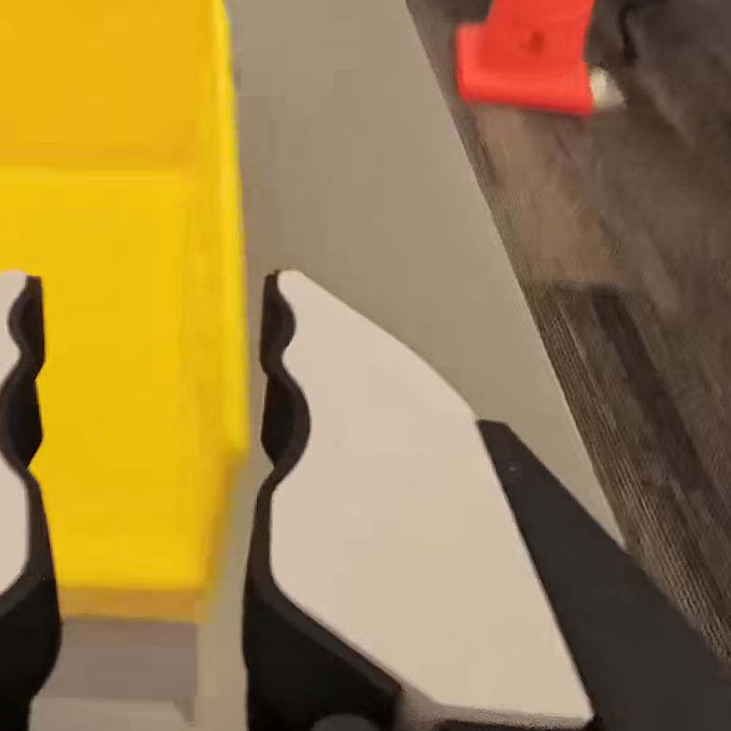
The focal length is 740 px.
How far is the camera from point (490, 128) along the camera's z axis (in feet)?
5.943

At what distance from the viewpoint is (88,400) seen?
29.9 centimetres

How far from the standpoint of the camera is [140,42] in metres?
0.361

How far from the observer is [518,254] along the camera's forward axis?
1.535 meters

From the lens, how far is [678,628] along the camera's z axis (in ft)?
0.263

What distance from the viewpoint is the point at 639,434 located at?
1.300 meters

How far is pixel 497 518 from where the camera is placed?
0.086m

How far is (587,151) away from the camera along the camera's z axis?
1.811 metres

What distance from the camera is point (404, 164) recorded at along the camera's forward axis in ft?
1.484
